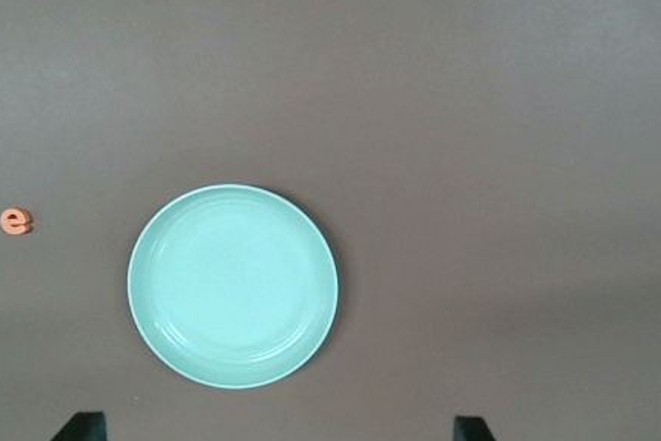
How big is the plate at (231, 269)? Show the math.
Physical span ≈ 19.9 cm
Opposite edges: (128, 285), (336, 285)
Apparent span = 336 - 128 = 208 px
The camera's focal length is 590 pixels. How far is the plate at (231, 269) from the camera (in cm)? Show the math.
Depth = focal length × physical span / apparent span = 590 × 19.9 / 208 = 56.4 cm
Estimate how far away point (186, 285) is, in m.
0.574
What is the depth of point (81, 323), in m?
0.590
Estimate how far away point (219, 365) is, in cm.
58.3
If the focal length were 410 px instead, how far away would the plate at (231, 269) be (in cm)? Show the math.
Depth = focal length × physical span / apparent span = 410 × 19.9 / 208 = 39.2 cm
